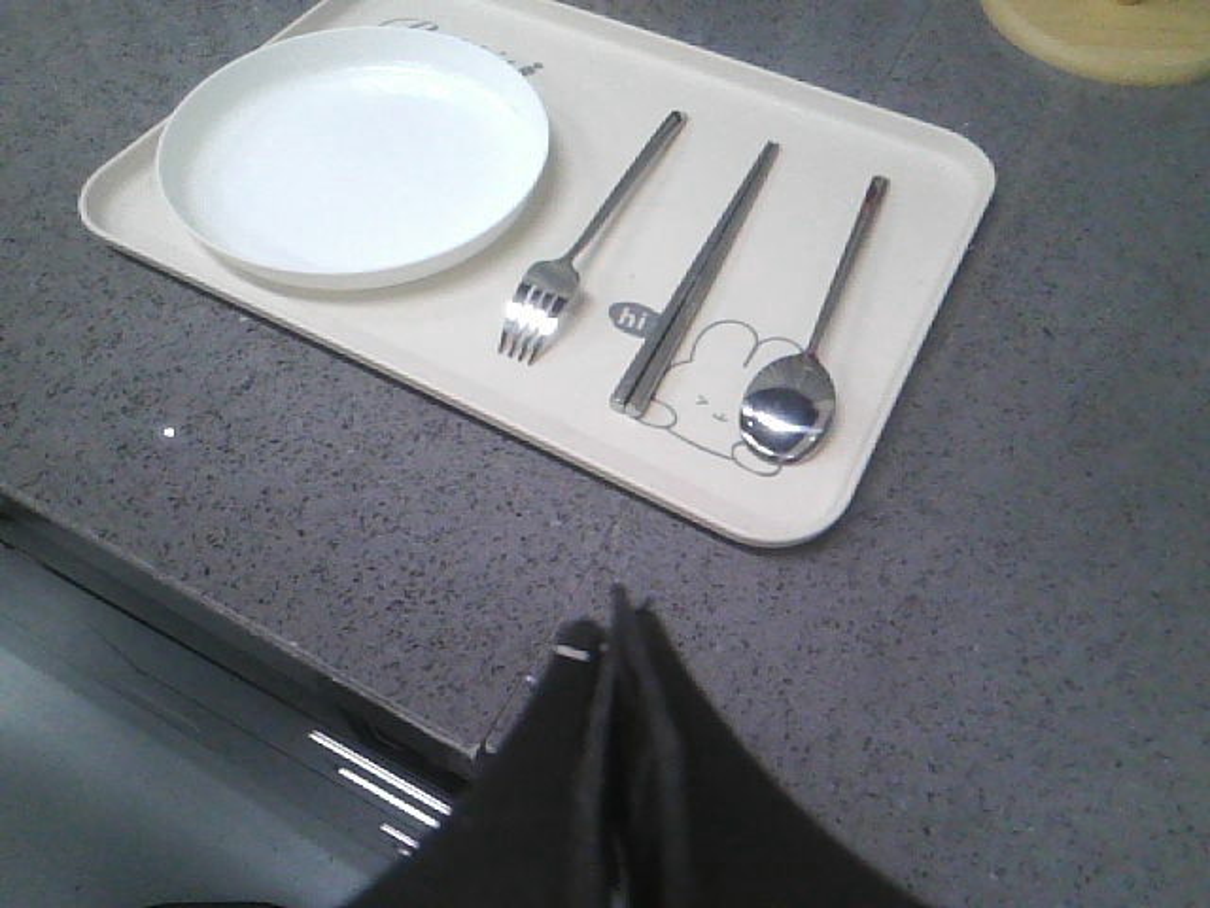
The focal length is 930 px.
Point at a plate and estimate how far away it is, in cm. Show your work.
Location: (346, 159)
Edges: (157, 157), (545, 157)
Apparent span = 545 - 157 = 388 px
Real span ≈ 18.2 cm
Depth = focal length · real span / apparent span = 930 · 18.2 / 388 = 43.6 cm
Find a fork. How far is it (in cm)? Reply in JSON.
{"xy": [539, 301], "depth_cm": 40.3}
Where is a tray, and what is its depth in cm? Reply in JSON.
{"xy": [607, 76], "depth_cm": 51.2}
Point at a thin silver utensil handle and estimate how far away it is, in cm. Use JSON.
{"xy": [632, 396], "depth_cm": 38.5}
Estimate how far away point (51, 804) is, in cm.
109.5
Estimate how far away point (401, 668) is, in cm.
32.2
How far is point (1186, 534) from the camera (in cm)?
35.7
